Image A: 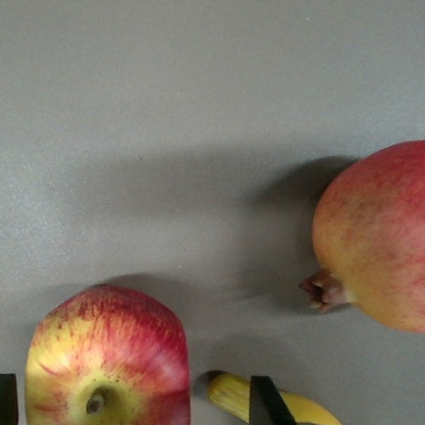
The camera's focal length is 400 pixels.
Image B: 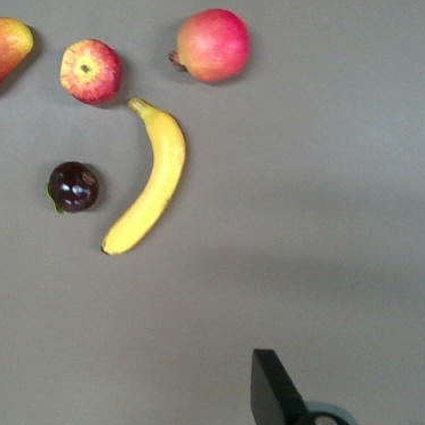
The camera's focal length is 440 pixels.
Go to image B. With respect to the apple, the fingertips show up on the right side of the frame.
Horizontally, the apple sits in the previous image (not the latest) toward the left.
